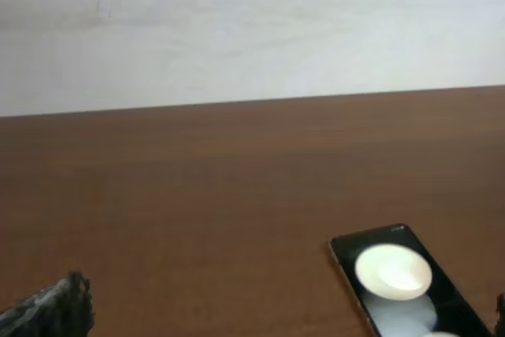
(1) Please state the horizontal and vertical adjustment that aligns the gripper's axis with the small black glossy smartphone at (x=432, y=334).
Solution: 84 millimeters to the right, 157 millimeters down
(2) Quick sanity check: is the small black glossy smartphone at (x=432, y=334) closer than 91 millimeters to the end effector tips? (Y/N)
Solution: N
